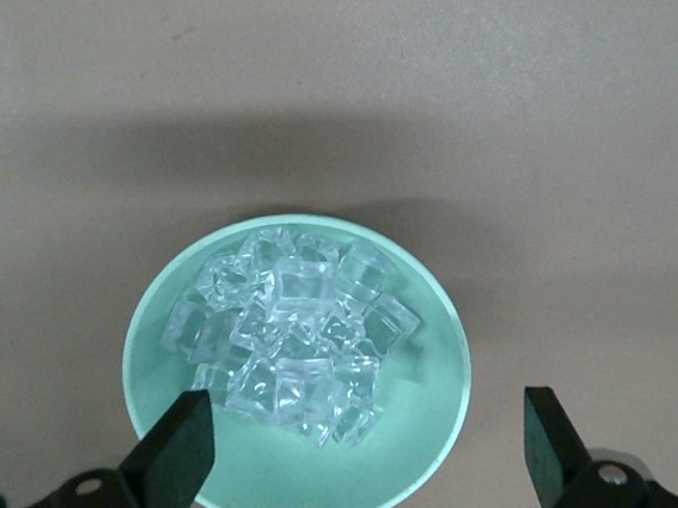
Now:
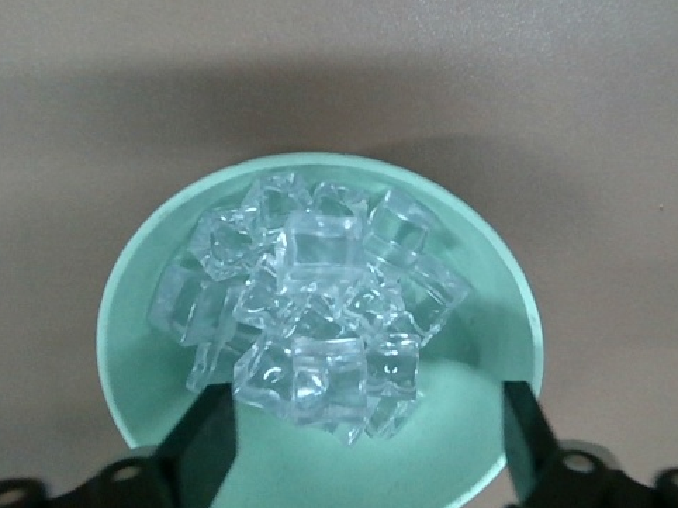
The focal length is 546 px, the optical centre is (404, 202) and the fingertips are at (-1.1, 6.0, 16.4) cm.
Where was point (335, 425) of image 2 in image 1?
[309, 428]
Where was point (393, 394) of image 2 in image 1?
[355, 406]
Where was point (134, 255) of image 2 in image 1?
[154, 295]
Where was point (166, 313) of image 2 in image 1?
[176, 338]
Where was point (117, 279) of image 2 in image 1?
[140, 314]
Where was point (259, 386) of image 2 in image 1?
[247, 398]
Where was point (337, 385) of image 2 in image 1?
[311, 395]
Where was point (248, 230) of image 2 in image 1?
[243, 271]
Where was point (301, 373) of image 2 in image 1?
[283, 385]
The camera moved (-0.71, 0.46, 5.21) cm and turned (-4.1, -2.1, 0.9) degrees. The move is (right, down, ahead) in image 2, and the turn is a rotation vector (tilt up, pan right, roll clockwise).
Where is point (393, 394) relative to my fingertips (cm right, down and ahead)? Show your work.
Same point in image 1: (355, 406)
Lens distortion: small
Without the rotation = (355, 406) rotated by (4.1, 2.1, -0.9) degrees = (379, 363)
Shift in y = 363 − 394 = -31 px
Pixels from centre = 363 − 202 = 161 px
Depth = (focal length × move down − pixels from centre × move ahead) ÷ shift = (546 × 0.46 − 161 × 5.21) ÷ (-31) = (251.16 − 838.81) ÷ (-31) = -587.65 ÷ (-31) = 19.0 cm
Right of the camera = (x − centre x) × depth ÷ focal length = (393 − 404) × 19.0 ÷ 546 = -0.4 cm
Down from the camera = (y − centre y) × depth ÷ focal length = (394 − 202) × 19.0 ÷ 546 = 6.7 cm
Offset = (right, down, depth) − fingertips = (-0.4, 6.7, 19.0) − (-1.1, 6.0, 16.4) = (0.7, 0.7, 2.6) cm
Between the fingers? no
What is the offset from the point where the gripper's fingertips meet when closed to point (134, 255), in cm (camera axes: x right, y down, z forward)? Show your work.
Same point in image 1: (154, 295)
Lens distortion: small
Without the rotation = (154, 295) rotated by (4.1, 2.1, -0.9) degrees = (181, 258)
Shift in x = 181 − 134 = 47 px
Pixels from centre = 181 − 404 = -223 px
Depth = (focal length × move right − pixels from centre × move ahead) ÷ shift = (546 × (-0.71) − (-223) × 5.21) ÷ 47 = (-387.66 − (-1161.83)) ÷ 47 = 774.17 ÷ 47 = 16.5 cm
Right of the camera = (x − centre x) × depth ÷ focal length = (134 − 404) × 16.5 ÷ 546 = -8.2 cm
Down from the camera = (y − centre y) × depth ÷ focal length = (255 − 202) × 16.5 ÷ 546 = 1.6 cm
Offset = (right, down, depth) − fingertips = (-8.2, 1.6, 16.5) − (-1.1, 6.0, 16.4) = (-7.1, -4.4, 0.1) cm
Between the fingers? no
